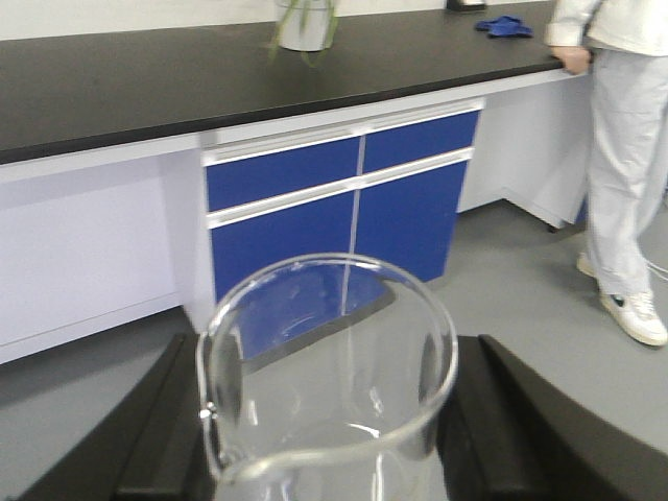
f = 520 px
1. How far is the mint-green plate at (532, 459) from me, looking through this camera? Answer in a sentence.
This photo doesn't show any mint-green plate.
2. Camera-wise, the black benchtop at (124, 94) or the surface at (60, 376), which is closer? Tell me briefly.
Closer: the black benchtop at (124, 94)
